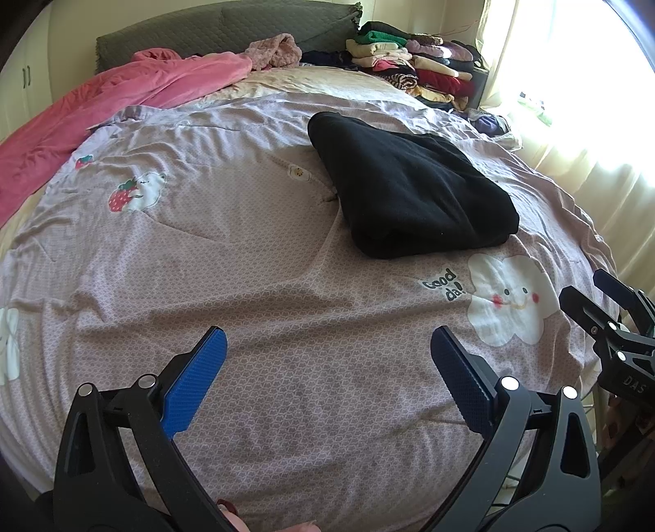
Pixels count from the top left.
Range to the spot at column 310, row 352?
Approx. 0.154 m

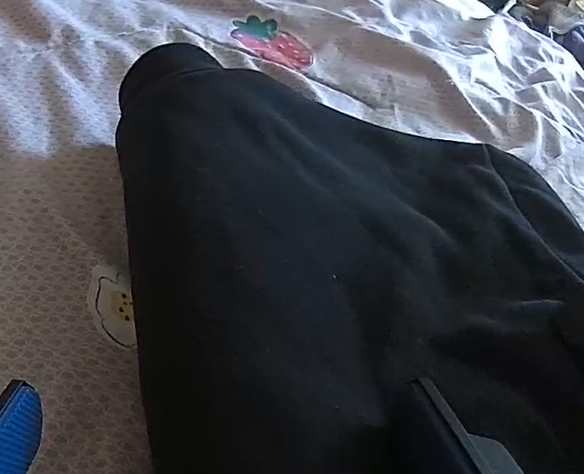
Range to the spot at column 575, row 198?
Approx. 0.330 m

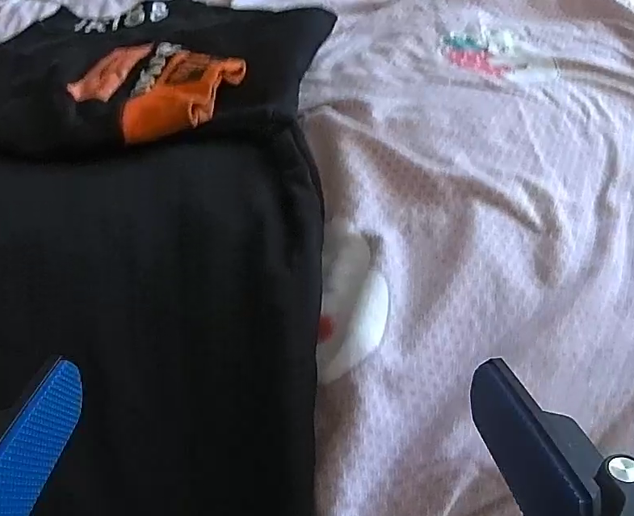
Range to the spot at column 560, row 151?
Approx. 0.264 m

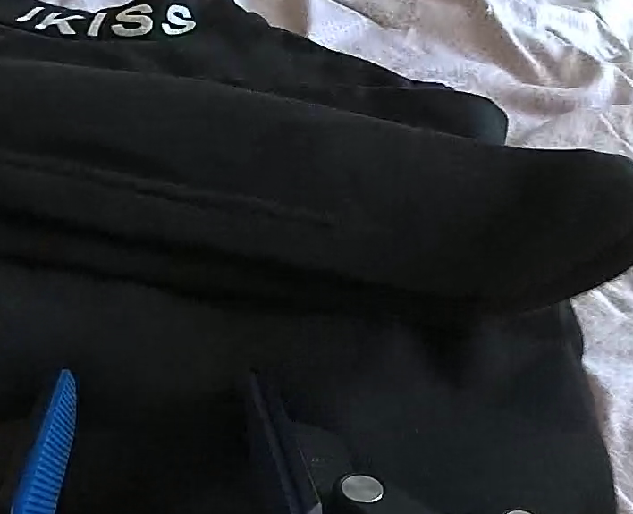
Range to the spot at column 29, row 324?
Approx. 0.119 m

